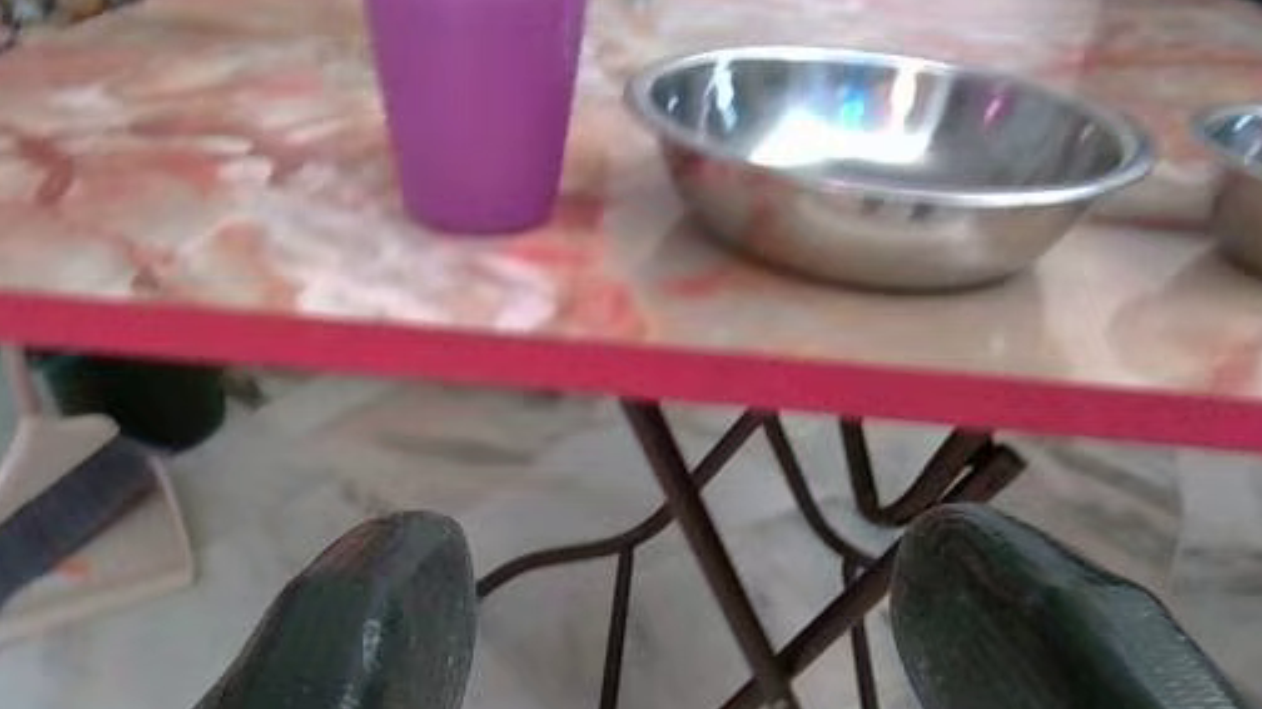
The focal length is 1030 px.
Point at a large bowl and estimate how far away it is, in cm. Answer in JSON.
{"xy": [885, 156], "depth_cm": 39.1}
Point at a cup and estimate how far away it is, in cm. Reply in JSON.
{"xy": [474, 83], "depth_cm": 30.4}
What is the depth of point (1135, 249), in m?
0.357
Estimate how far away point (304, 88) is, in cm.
48.1
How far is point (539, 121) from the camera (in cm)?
31.9
